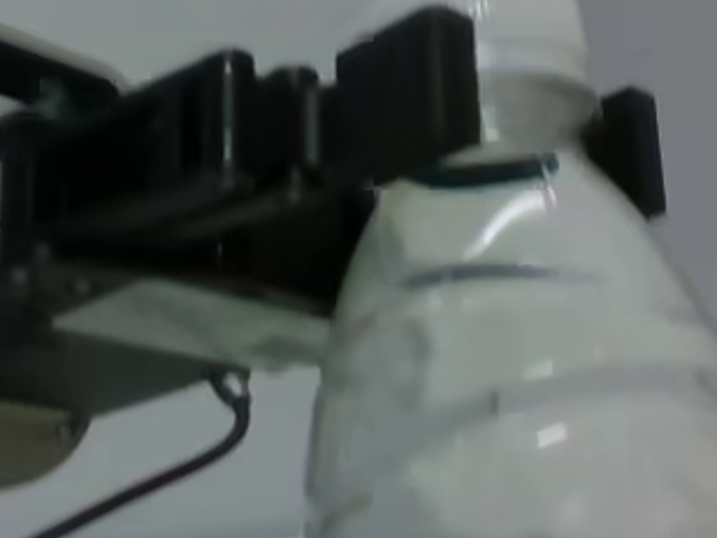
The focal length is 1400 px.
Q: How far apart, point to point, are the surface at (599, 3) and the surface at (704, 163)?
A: Approximately 4.7 inches
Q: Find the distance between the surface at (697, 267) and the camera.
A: Approximately 29.8 inches
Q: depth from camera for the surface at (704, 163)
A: Approximately 29.1 inches
